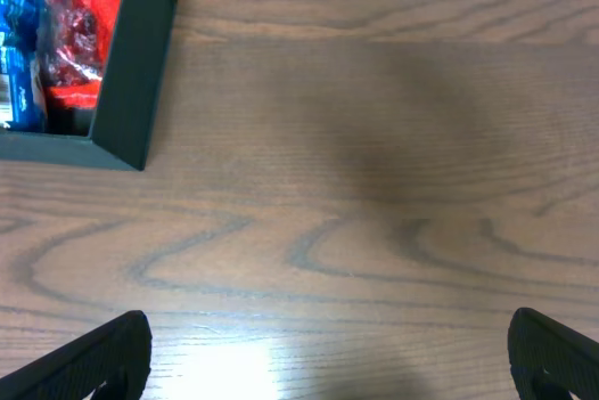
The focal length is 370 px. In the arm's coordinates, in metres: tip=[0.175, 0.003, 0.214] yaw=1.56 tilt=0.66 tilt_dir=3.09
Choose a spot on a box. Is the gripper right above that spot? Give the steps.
Box: pixel (113, 148)
Going straight down, the gripper lands at: (316, 305)
Gap right in the image ≈ -0.159 m
Gap up in the image ≈ 0.117 m
Image right, in the arm's axes = (cos(yaw), sin(yaw)) = (cos(1.56), sin(1.56)) = (0.011, 1.000)
Image up, in the arm's axes = (-sin(yaw), cos(yaw)) = (-1.000, 0.011)
Move = gap right · image right + gap up · image up = -0.159 · (0.011, 1.000) + 0.117 · (-1.000, 0.011) = (-0.119, -0.158) m
Goal = tip + move = (0.175, 0.003) + (-0.119, -0.158) = (0.056, -0.155) m
Length of the move = √((-0.119)² + (-0.158)²) = 0.198 m
Lined up (within 0.02 m)? 0.198 ≥ 0.02, so no
